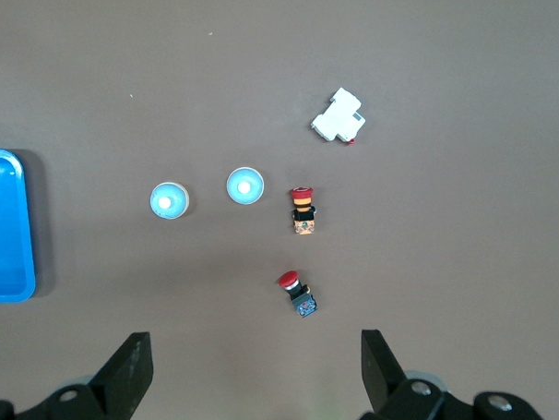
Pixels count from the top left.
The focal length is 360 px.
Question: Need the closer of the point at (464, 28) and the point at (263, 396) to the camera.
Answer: The point at (464, 28)

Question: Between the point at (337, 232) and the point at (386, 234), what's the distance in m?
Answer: 0.091 m

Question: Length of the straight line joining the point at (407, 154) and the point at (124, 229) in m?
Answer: 0.515 m

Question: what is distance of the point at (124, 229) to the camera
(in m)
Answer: 0.633 m

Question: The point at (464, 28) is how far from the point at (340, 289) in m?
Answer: 0.497 m

